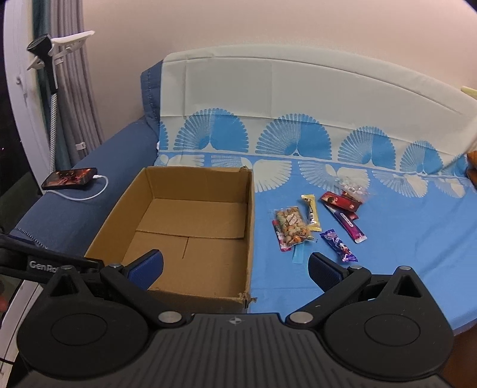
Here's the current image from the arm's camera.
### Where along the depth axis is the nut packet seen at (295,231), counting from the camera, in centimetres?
Along the camera's viewing axis, the nut packet seen at (295,231) is 50.7 cm out.

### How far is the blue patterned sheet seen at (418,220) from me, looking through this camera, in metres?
The blue patterned sheet seen at (418,220) sits 0.525 m from the camera.

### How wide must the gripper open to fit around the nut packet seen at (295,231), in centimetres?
Side to side, the width of the nut packet seen at (295,231) is about 6.6 cm.

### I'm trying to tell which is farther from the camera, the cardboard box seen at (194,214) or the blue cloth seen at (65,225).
Looking at the cardboard box seen at (194,214) and the blue cloth seen at (65,225), the one further back is the cardboard box.

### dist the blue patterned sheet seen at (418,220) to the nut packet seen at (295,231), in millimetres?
A straight line from the blue patterned sheet seen at (418,220) to the nut packet seen at (295,231) would be 432 mm long.

